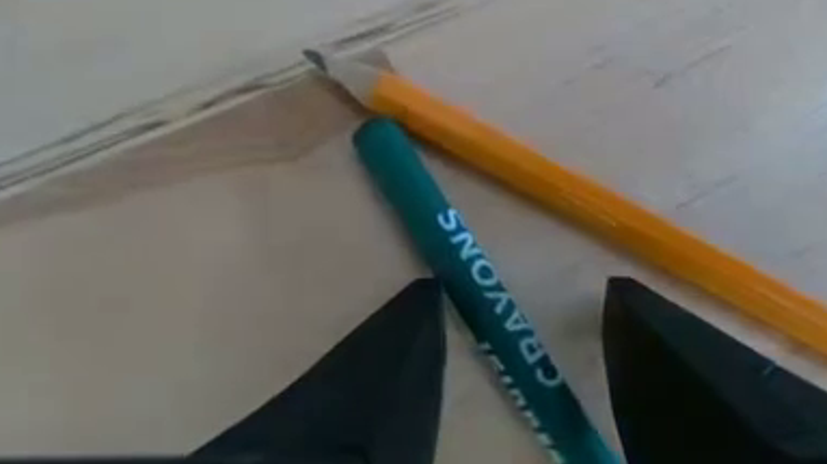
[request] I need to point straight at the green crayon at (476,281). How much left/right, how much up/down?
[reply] Left by 0.008 metres, up by 0.008 metres
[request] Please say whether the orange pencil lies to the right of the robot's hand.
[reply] Yes
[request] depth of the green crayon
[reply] Around 0.099 metres
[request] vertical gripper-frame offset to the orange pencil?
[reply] Up by 0.010 metres
